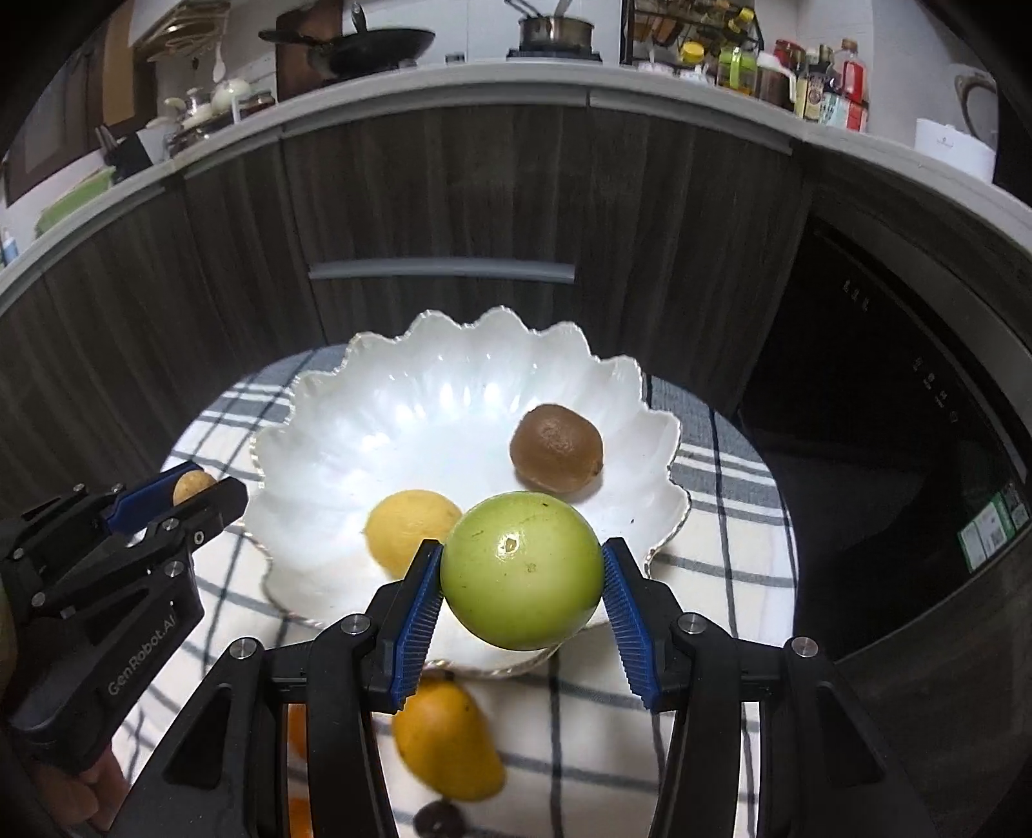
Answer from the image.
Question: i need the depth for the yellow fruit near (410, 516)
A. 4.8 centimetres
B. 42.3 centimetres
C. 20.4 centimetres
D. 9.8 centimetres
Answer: C.

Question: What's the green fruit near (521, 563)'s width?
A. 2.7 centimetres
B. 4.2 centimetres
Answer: B.

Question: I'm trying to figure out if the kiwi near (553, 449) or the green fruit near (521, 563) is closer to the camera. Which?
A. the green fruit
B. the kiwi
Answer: A.

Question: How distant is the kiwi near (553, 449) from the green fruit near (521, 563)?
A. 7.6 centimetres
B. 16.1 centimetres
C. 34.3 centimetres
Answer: B.

